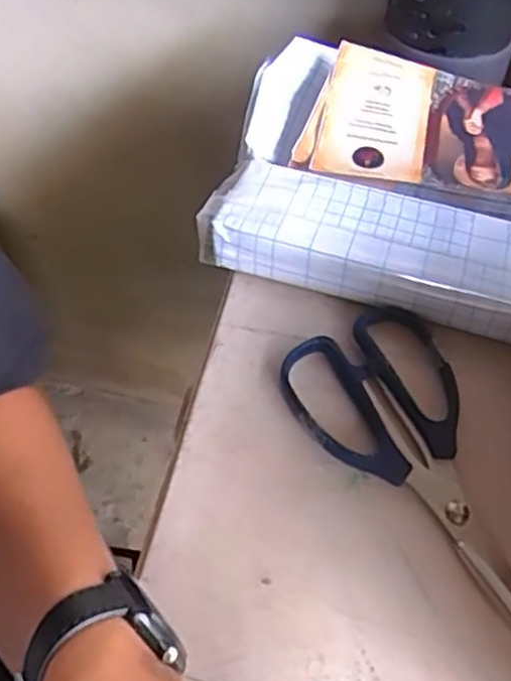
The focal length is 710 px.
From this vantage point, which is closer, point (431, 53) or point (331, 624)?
point (331, 624)

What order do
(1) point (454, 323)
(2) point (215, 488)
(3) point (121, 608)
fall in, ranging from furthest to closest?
1. (1) point (454, 323)
2. (2) point (215, 488)
3. (3) point (121, 608)

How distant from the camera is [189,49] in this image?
0.609 metres

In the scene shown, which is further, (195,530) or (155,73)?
(155,73)

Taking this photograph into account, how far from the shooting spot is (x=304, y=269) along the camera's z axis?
0.383m

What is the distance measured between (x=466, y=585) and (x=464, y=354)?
0.115 meters

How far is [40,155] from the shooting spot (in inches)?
30.19

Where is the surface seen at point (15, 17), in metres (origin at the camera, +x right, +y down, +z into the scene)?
(-0.225, -0.303, 0.638)

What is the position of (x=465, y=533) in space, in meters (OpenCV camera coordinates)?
(0.094, 0.084, 0.326)

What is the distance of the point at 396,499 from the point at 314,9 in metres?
0.413

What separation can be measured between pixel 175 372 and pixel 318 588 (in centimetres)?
83.7

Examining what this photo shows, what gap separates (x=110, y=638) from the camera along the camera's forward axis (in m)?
0.226

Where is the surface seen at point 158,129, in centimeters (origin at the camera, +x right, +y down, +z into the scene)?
(-9.7, -21.3, 69.2)

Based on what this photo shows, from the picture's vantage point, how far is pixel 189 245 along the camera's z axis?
796 millimetres

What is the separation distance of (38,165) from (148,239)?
145 millimetres

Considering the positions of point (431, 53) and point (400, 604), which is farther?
point (431, 53)

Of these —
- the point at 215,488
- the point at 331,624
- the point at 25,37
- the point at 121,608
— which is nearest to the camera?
the point at 121,608

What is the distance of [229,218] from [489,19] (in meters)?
0.240

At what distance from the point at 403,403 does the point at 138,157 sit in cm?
47.7

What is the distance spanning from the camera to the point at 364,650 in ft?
1.004

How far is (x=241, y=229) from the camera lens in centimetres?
38.4

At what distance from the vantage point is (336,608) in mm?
314

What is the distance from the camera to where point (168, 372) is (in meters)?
1.146
